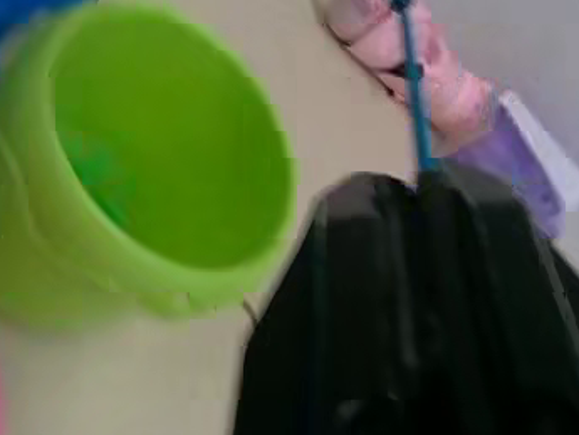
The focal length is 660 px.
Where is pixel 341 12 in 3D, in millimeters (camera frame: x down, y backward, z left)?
(-174, -545, -44)

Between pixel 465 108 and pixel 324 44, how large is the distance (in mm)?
163

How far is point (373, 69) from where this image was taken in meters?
0.57

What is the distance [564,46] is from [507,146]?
128mm

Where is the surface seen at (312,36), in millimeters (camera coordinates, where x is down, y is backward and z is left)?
(-147, -522, -19)

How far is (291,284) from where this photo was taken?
0.223ft

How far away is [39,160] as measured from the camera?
0.18m

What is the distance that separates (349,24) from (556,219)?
0.29 metres

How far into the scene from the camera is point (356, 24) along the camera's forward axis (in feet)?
1.79

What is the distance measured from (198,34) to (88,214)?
8.5 centimetres

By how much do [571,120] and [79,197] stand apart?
23.48 inches

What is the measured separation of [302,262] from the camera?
6.9 centimetres

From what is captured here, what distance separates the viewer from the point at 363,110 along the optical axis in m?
0.53

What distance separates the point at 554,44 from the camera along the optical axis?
0.63m

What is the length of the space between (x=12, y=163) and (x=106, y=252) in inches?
1.49

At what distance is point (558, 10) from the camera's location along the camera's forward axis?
0.61 metres

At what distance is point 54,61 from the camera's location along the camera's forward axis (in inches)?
7.97

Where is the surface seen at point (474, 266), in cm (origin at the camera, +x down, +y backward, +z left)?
(0.5, -6.6, -1.9)
